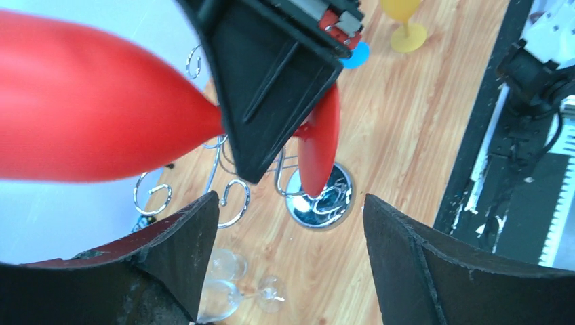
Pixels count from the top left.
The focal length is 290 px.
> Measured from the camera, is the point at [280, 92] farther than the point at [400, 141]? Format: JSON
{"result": false}
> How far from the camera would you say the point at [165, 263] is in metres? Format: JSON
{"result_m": 0.087}
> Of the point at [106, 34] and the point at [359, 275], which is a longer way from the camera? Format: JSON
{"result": "point at [359, 275]"}
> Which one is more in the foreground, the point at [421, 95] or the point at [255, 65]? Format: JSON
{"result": "point at [255, 65]"}
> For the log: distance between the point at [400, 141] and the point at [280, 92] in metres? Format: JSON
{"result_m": 0.469}
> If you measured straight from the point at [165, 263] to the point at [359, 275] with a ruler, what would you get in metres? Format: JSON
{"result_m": 0.486}
